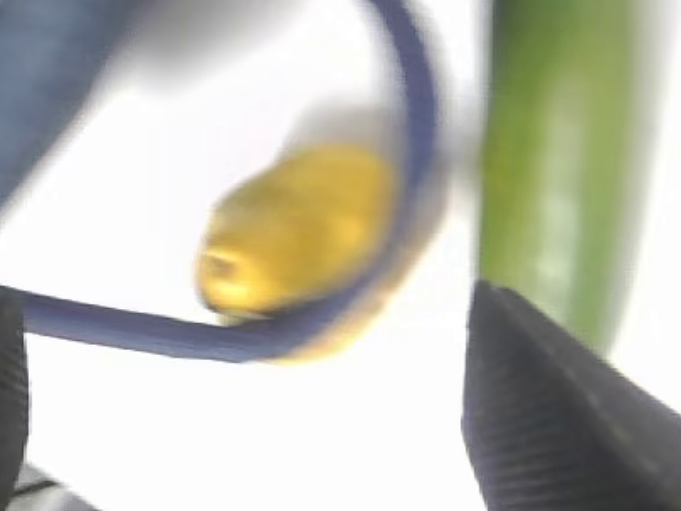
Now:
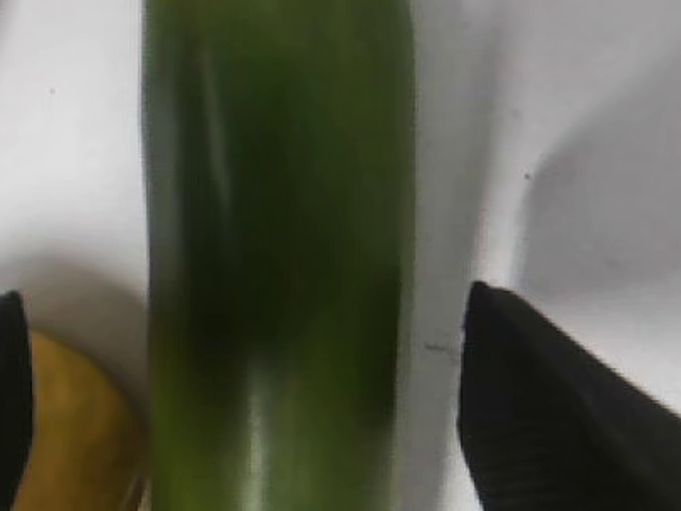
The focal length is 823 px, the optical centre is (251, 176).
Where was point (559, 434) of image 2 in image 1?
on the gripper
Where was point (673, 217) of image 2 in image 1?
out of view
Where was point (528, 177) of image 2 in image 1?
out of view
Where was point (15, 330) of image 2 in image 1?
on the gripper
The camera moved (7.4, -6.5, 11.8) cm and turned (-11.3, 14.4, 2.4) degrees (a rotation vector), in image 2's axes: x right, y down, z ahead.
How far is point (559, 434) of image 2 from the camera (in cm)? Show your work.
In image 1: it moves with the camera, so can't triangulate
Depth ~ 8.8 cm
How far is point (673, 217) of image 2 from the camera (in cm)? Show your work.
In image 1: out of view, so can't triangulate
Depth ~ 12.2 cm
